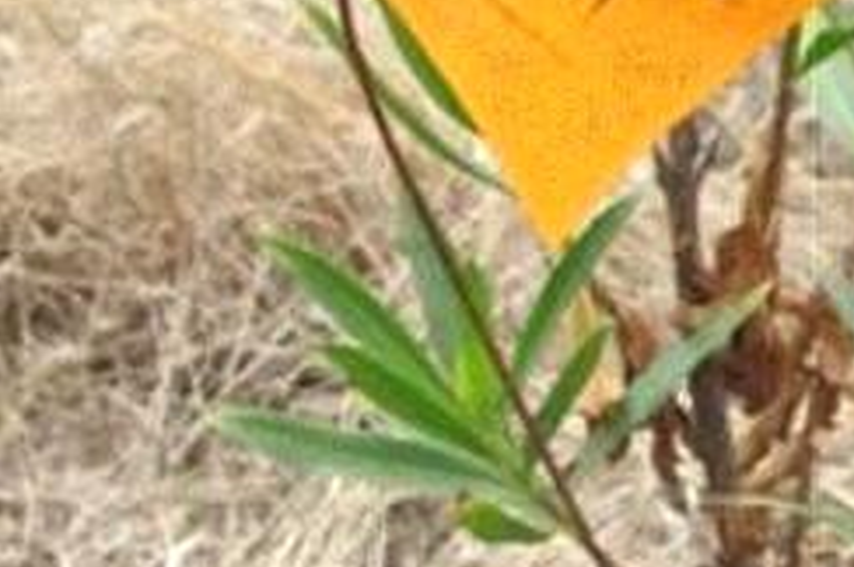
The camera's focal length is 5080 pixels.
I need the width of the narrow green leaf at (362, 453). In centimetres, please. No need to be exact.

roughly 1 centimetre

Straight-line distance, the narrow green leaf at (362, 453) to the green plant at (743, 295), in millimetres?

roughly 103 millimetres

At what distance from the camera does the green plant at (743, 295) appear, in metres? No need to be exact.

roughly 1.27 metres

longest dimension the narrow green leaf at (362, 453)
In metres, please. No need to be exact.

roughly 0.07 metres

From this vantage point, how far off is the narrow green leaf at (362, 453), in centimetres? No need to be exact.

roughly 127 centimetres

